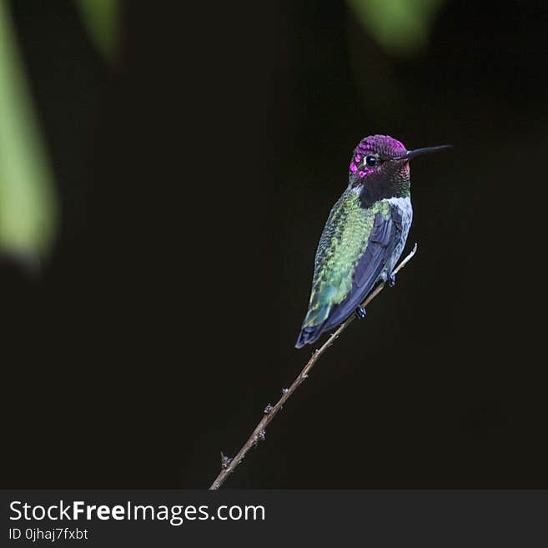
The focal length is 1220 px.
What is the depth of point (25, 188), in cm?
25.2
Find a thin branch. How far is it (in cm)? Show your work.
Position in the image: (293, 387)
Opposite edges: (209, 487), (416, 243)
Apparent span = sqrt((416 - 209)^2 + (487 - 243)^2) = 320 px
True span ≈ 10.2 cm
Depth = focal length * true span / apparent span = 1220 * 10.2 / 320 = 38.9 cm
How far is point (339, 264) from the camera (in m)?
0.426
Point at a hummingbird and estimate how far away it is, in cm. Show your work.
Position in the image: (362, 233)
Opposite edges: (309, 344), (399, 142)
Apparent span = sqrt((399 - 309)^2 + (344 - 142)^2) = 221 px
True span ≈ 7.8 cm
Depth = focal length * true span / apparent span = 1220 * 7.8 / 221 = 43.1 cm
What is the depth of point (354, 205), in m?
0.442
